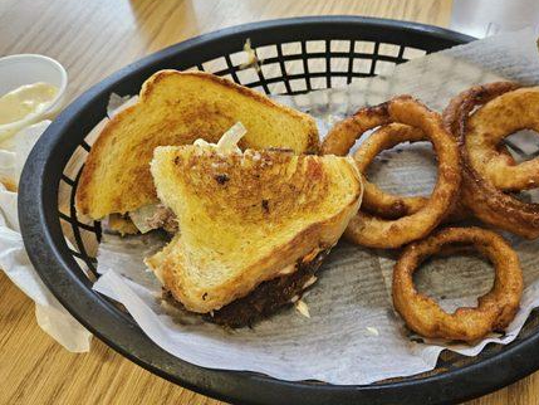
- Tell me the distance from the camera to the toasted bread slice near column 180, row 126. No need to be exact.
- Roughly 36 cm.
